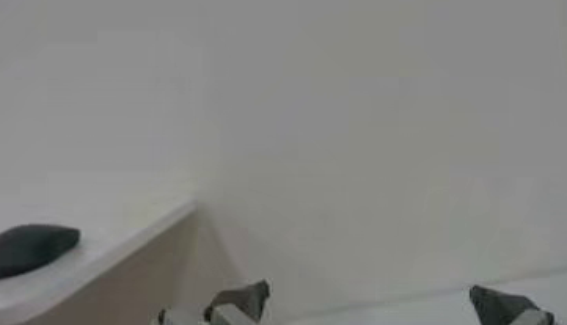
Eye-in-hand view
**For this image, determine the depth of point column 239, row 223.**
About 29.0 inches.

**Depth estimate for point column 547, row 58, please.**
About 23.5 inches.

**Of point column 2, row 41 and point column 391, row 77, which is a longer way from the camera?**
Point column 2, row 41.

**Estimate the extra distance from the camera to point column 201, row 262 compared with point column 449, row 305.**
About 4.6 inches.

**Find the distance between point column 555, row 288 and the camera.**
About 23.8 inches.

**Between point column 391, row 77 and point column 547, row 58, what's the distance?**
About 7.5 inches.

